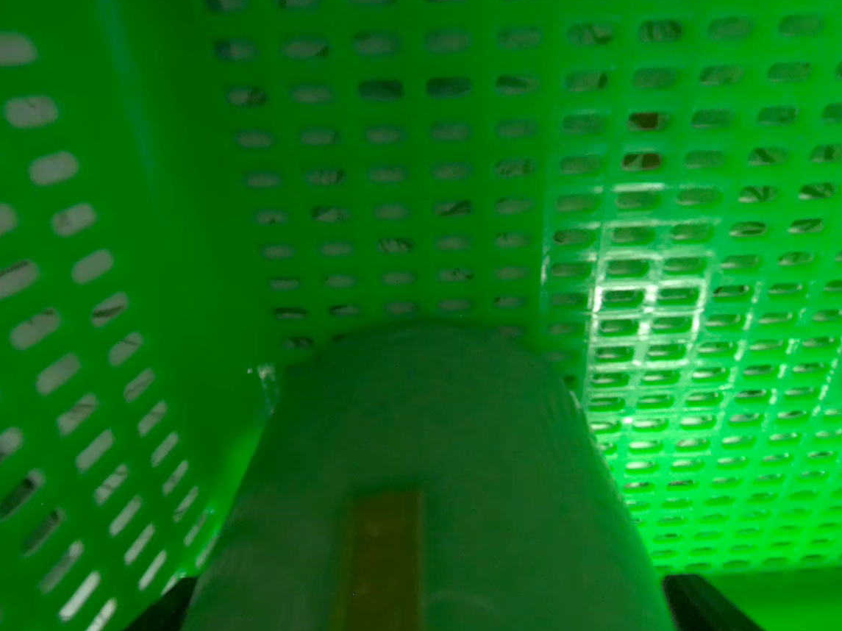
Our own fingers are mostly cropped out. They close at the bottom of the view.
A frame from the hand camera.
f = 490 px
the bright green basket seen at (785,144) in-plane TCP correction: right by 2.5 inches / up by 2.9 inches
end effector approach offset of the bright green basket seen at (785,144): 1.5 inches
